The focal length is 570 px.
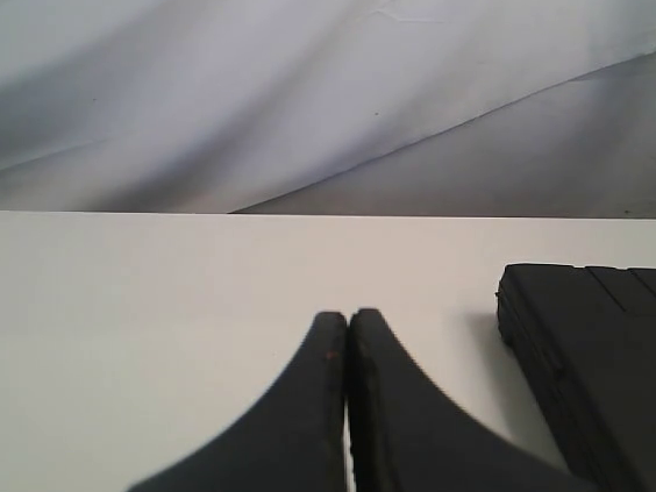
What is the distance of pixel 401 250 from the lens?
25.15 inches

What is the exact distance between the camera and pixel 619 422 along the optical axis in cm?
32.8

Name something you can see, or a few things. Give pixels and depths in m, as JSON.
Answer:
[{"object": "case", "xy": [624, 376], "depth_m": 0.367}]

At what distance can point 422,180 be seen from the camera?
0.994 meters

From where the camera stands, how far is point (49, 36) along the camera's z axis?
0.802m

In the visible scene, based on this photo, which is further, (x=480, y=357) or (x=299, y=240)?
(x=299, y=240)

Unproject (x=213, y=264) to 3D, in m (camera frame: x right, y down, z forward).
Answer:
(-0.117, 0.019, 0.592)

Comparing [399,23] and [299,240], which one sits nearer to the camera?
[299,240]

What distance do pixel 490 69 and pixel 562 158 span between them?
22.6cm

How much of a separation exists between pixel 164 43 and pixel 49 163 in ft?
0.844

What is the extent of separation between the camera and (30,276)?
1.839 ft

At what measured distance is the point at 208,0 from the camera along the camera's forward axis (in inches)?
31.75

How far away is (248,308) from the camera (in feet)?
1.717

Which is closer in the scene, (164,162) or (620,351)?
(620,351)

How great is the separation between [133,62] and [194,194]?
0.223m

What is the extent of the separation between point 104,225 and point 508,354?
1.516 ft

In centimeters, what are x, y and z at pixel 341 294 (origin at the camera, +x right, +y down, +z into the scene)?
(1.3, 4.7, 55.0)

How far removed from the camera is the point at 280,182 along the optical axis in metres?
0.952
